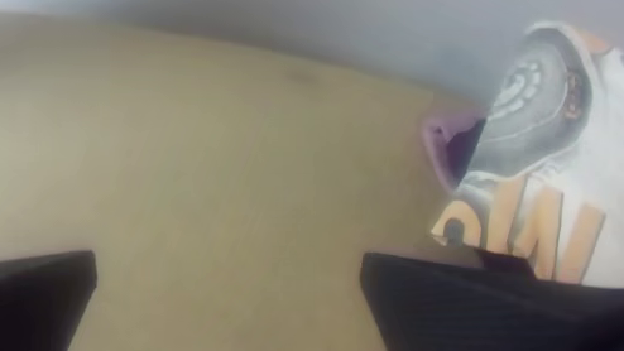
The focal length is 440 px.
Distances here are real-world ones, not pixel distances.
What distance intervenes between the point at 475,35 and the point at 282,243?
1.409 ft

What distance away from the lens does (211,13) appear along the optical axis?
1.711 ft

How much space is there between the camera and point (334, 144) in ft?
1.19

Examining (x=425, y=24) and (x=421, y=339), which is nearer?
(x=421, y=339)

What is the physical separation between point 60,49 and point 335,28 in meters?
0.34

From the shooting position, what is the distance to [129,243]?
0.25m

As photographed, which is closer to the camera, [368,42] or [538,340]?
[538,340]

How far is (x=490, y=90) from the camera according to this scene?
0.60 metres

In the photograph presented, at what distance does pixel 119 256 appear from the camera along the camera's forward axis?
0.24m

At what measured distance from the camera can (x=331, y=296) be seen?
26.3 centimetres

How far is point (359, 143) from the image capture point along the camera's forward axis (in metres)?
0.38

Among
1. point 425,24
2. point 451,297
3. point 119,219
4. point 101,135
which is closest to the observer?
point 451,297

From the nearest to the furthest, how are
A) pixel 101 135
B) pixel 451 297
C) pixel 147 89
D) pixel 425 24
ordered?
pixel 451 297 < pixel 101 135 < pixel 147 89 < pixel 425 24

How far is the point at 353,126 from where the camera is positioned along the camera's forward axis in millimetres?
389

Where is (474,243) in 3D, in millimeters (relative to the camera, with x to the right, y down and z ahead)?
(106, 43, 264)

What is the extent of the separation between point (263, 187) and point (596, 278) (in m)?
0.23

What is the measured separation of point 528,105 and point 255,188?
0.658ft

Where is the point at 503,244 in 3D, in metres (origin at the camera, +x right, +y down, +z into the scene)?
(0.119, 0.043, 0.248)

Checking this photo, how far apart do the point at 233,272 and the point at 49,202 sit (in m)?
0.13

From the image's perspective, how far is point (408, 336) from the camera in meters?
0.09

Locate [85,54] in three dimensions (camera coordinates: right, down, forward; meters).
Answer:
(-0.217, -0.118, 0.369)

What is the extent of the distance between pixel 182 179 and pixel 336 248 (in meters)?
0.12

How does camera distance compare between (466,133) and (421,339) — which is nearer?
(421,339)
